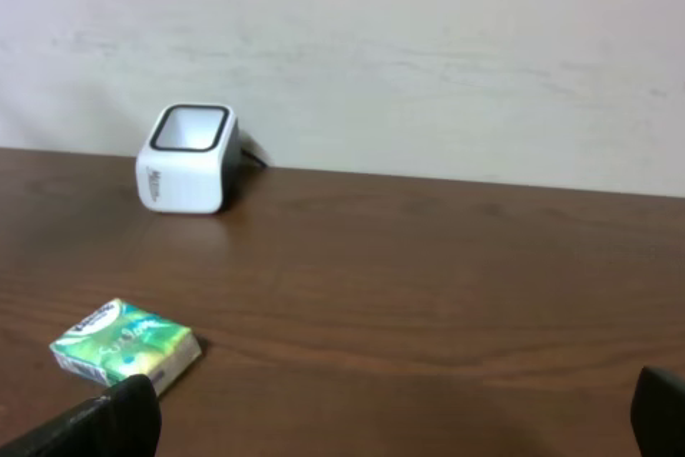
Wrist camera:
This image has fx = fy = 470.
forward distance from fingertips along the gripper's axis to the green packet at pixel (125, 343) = 163mm.
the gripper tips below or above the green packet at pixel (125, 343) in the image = Below.
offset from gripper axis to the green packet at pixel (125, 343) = Left 164mm; down 103mm.
